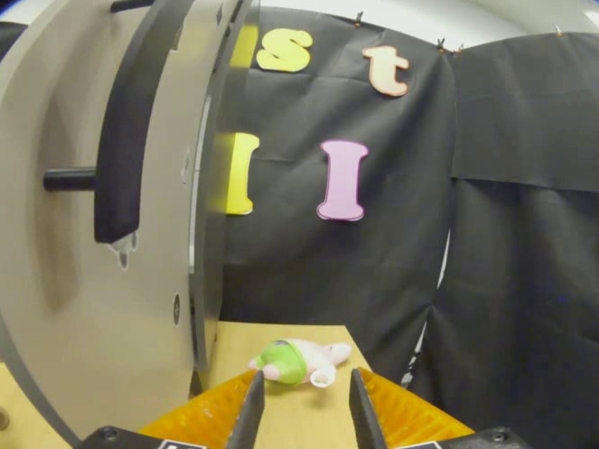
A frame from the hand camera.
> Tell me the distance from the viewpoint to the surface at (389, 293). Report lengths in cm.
106.0 cm
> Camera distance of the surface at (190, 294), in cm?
43.1 cm
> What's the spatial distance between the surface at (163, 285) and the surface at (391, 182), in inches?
36.4 in
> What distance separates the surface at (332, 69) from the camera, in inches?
38.1 in
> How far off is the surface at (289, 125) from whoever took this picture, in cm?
96.6 cm
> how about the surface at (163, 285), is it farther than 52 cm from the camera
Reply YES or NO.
NO
